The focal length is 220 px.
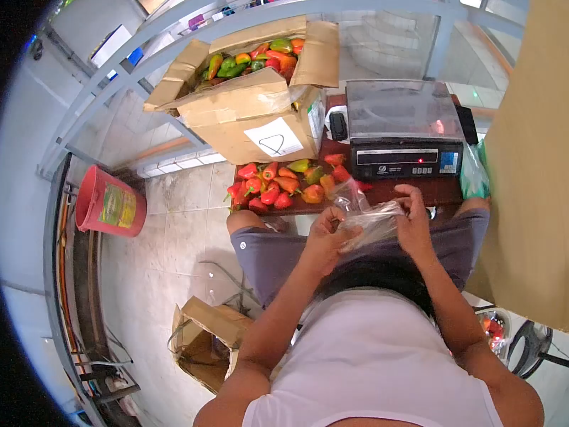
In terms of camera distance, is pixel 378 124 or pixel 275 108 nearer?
pixel 275 108

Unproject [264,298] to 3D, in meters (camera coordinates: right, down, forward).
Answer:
(-0.057, 0.213, 0.525)

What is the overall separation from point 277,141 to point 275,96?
163 millimetres

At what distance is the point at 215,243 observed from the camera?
1.259 meters

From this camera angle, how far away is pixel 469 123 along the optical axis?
0.520 meters

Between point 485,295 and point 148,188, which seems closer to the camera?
point 485,295

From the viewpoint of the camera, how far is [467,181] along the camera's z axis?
43.9 cm

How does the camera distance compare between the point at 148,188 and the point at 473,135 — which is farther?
the point at 148,188

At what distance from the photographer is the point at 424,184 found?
0.553 metres

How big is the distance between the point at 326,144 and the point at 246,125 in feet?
0.989

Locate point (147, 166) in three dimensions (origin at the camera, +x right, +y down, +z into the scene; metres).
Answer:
(-1.163, -0.360, 1.544)

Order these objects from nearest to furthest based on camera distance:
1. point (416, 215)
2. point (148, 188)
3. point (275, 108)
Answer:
point (416, 215) < point (275, 108) < point (148, 188)

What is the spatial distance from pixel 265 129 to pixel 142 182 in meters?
1.838

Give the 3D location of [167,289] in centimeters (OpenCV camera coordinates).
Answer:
(-84.9, 53.3, 132.6)

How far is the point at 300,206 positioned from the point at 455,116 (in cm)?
55.1

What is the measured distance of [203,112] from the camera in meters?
0.464

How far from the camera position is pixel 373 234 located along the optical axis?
1.315 ft

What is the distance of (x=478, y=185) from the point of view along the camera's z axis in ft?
1.559

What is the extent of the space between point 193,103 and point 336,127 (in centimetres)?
44.8

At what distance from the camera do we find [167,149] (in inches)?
53.56

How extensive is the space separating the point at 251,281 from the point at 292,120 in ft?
1.373

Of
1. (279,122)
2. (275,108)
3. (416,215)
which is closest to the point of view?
(416,215)

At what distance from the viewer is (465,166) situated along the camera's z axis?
46.9cm
